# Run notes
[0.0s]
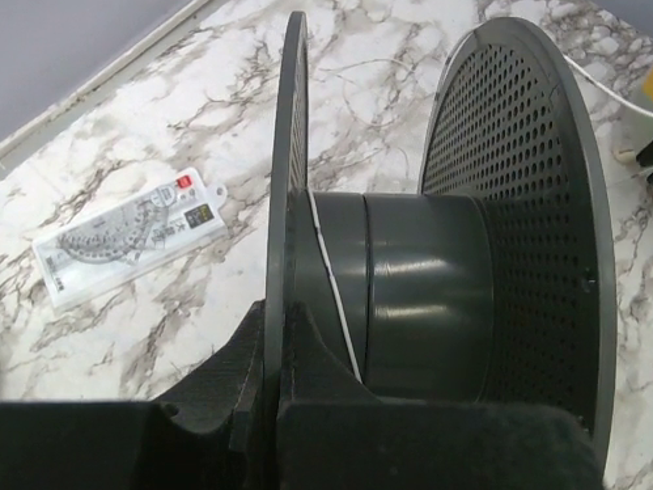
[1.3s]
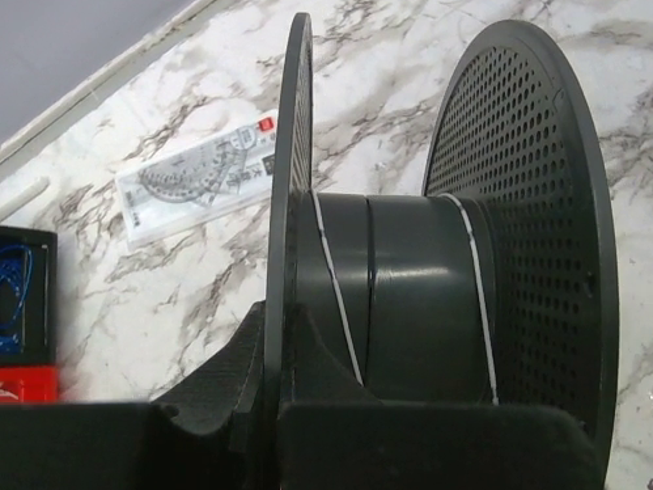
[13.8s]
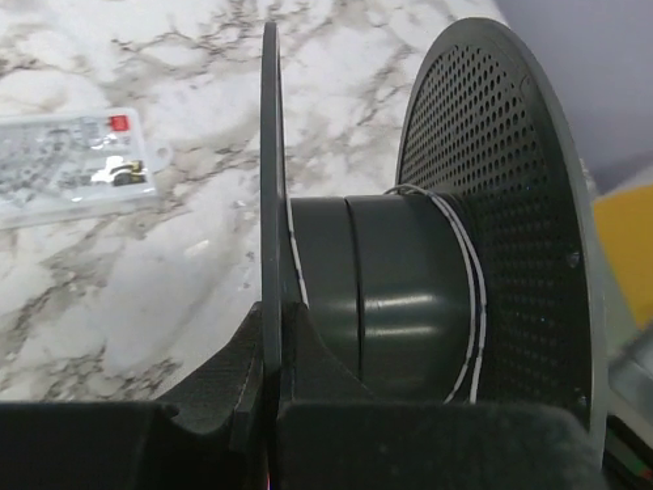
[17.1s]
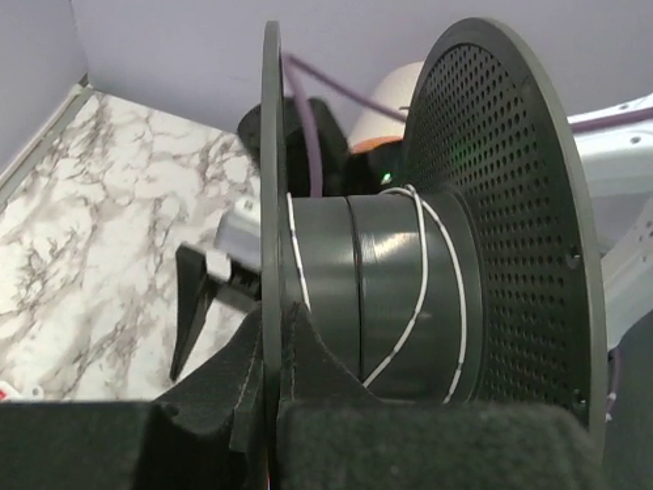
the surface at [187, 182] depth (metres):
0.77
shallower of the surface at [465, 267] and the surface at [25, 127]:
surface at [465, 267]
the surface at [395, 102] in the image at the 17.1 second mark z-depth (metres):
0.61
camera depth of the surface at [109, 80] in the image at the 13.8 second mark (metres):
0.40
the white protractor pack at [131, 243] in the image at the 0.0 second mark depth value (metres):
0.49
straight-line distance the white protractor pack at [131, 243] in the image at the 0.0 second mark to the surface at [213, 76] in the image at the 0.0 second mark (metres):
0.21
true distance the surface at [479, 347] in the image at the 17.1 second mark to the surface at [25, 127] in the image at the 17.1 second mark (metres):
0.79
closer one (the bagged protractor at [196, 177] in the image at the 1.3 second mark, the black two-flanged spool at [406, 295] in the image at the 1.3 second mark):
black two-flanged spool
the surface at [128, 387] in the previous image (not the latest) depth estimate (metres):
0.37
